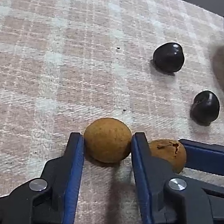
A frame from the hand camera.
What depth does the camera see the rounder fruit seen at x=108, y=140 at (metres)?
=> 0.12 metres, roughly.
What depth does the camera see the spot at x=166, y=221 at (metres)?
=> 0.07 metres, roughly.
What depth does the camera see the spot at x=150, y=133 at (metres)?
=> 0.16 metres, roughly.
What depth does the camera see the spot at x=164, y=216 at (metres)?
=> 0.07 metres, roughly.
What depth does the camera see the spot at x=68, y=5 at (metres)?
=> 0.19 metres, roughly.
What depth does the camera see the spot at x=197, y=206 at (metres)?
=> 0.07 metres, roughly.
